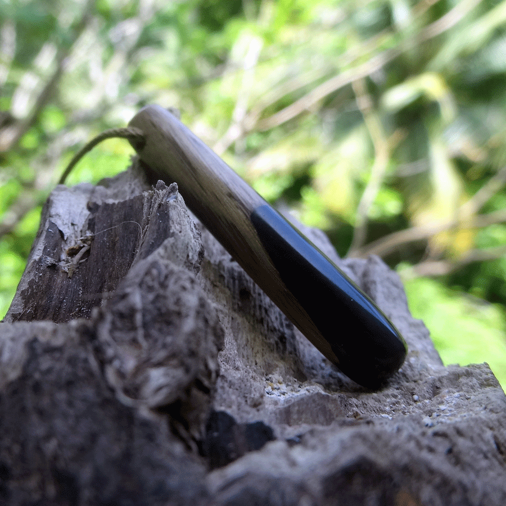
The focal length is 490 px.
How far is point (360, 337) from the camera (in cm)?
7.4
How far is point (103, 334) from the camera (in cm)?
5.2
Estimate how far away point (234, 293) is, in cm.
9.0
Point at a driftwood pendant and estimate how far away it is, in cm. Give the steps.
Position in the image: (272, 251)
Opposite edges: (138, 114), (392, 373)
Apparent size = √((392 − 138)² + (373 − 114)²) = 363 px
True size ≈ 5.6 cm
Depth = focal length × true size / apparent size = 490 × 5.6 / 363 = 7.6 cm
